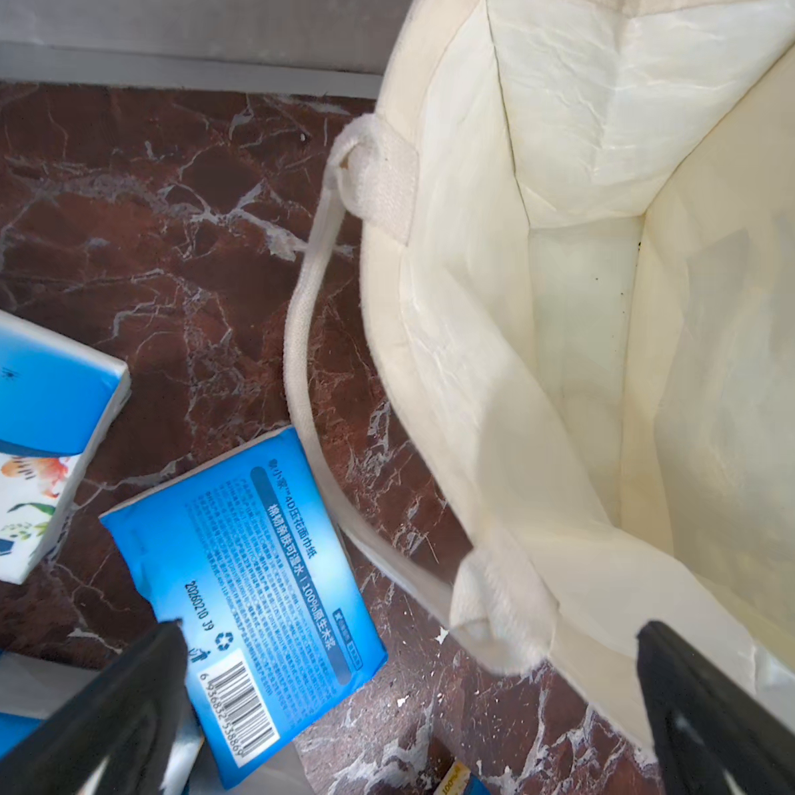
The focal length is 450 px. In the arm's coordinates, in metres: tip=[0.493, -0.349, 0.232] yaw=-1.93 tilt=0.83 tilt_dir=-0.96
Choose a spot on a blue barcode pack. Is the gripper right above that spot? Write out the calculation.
Blue barcode pack: pixel (228, 546)
Spot straight below the gripper: (259, 558)
Gap right in the image ≈ -0.014 m
Gap up in the image ≈ 0.005 m
Image right, in the arm's axes = (cos(yaw), sin(yaw)) = (cos(-1.93), sin(-1.93)) = (-0.352, -0.936)
Image up, in the arm's axes = (-sin(yaw), cos(yaw)) = (0.936, -0.352)
Move = gap right × image right + gap up × image up = -0.014 × (-0.352, -0.936) + 0.005 × (0.936, -0.352) = (0.010, 0.011) m
Goal = tip + move = (0.493, -0.349) + (0.010, 0.011) = (0.503, -0.338) m
Distance to move = √(0.010² + 0.011²) = 0.015 m
Lined up (within 0.02 m)? 0.015 < 0.02, so yes
